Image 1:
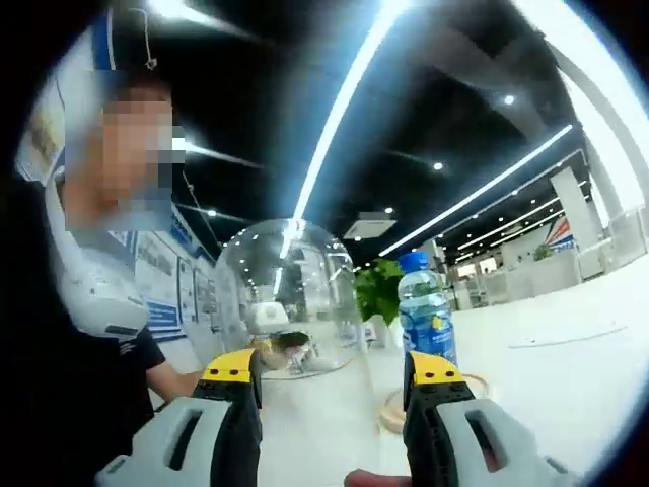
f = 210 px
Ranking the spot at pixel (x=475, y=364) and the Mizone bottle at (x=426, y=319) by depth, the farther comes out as the spot at pixel (x=475, y=364).
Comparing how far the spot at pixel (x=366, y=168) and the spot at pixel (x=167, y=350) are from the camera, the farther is the spot at pixel (x=366, y=168).
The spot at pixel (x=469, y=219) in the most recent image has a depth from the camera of 4.3 m.
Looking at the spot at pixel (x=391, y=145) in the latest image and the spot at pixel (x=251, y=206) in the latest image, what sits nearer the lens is the spot at pixel (x=391, y=145) in the latest image.
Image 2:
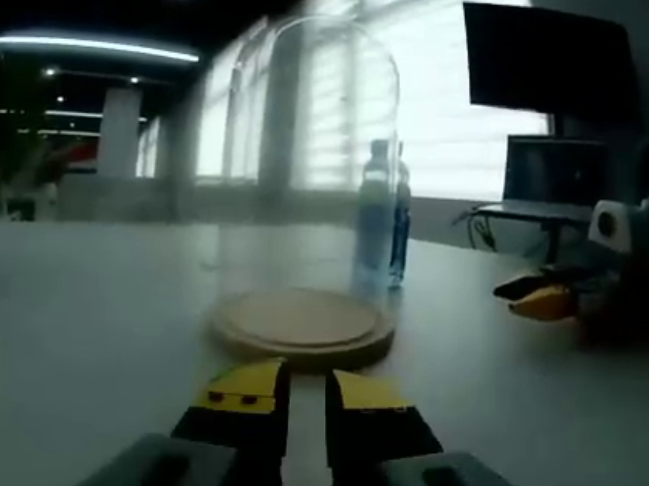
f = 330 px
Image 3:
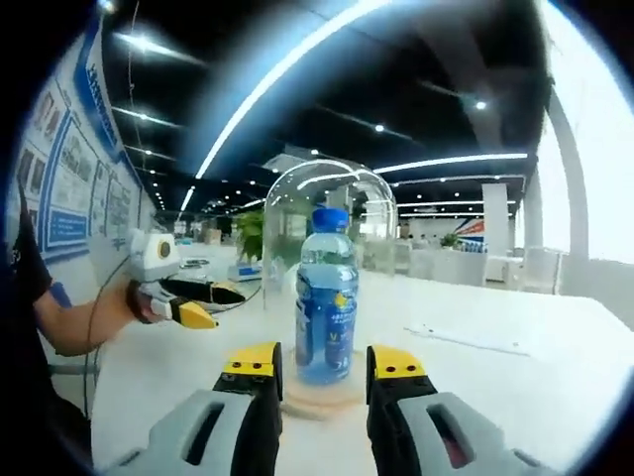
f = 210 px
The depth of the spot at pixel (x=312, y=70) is 1.8 m.
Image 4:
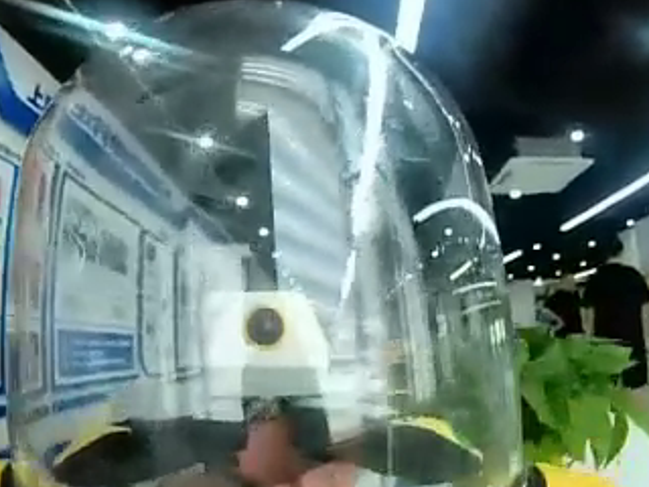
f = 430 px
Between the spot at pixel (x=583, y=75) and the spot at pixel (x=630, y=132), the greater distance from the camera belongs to the spot at pixel (x=630, y=132).
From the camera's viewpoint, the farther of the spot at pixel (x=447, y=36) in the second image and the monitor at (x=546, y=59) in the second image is the spot at pixel (x=447, y=36) in the second image.
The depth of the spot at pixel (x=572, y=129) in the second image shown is 0.8 m.
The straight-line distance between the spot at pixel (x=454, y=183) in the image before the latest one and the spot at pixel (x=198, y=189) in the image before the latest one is 6.4 m.
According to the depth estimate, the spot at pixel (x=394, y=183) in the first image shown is 3.3 m from the camera.
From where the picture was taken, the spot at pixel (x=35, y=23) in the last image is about 1.7 m away.
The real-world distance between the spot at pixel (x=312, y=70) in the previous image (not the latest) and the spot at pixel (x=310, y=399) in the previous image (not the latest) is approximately 2.7 m.
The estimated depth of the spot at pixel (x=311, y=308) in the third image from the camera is 0.2 m.
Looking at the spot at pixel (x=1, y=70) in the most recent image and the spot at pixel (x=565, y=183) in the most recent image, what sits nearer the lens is the spot at pixel (x=1, y=70) in the most recent image.
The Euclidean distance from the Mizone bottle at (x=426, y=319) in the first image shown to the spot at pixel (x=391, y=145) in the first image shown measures 2.8 m.
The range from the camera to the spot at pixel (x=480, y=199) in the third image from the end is 1.3 m.
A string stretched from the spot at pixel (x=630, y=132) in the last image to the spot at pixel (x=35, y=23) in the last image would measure 4.4 m.
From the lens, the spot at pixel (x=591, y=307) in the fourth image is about 3.1 m away.
